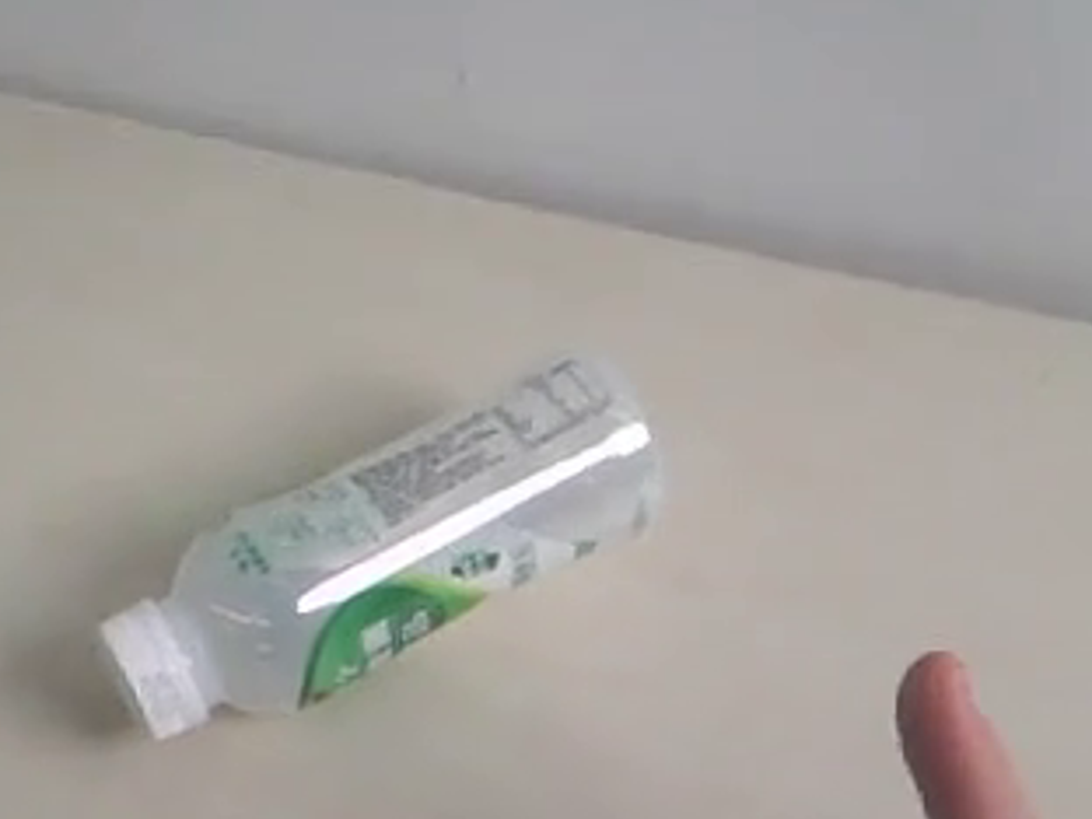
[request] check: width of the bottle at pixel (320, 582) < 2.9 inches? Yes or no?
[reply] yes
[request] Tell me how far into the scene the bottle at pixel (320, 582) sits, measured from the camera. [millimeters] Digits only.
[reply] 492
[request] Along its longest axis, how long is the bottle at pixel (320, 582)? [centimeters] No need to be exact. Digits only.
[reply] 17
